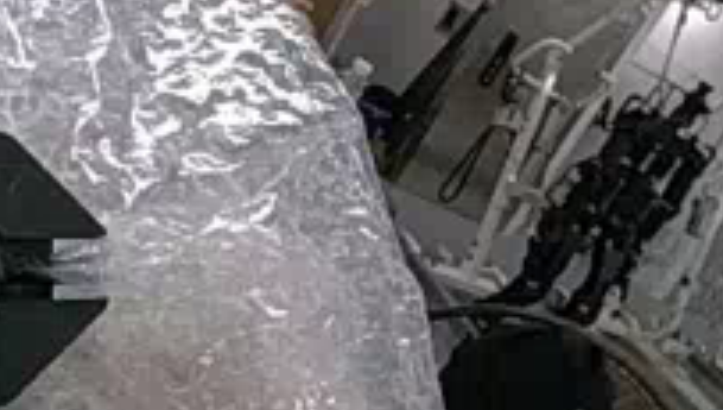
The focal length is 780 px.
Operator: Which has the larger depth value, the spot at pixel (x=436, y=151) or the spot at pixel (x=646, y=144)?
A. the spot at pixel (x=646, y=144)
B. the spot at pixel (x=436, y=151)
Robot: B. the spot at pixel (x=436, y=151)
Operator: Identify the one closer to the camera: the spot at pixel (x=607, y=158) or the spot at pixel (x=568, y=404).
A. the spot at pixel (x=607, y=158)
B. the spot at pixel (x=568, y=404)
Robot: B. the spot at pixel (x=568, y=404)
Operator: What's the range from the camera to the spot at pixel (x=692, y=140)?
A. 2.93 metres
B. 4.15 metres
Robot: A. 2.93 metres
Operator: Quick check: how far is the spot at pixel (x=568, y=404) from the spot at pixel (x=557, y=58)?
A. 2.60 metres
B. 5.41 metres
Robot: A. 2.60 metres
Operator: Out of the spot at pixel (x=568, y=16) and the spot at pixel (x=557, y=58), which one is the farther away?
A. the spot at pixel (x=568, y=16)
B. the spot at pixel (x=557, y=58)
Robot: A. the spot at pixel (x=568, y=16)
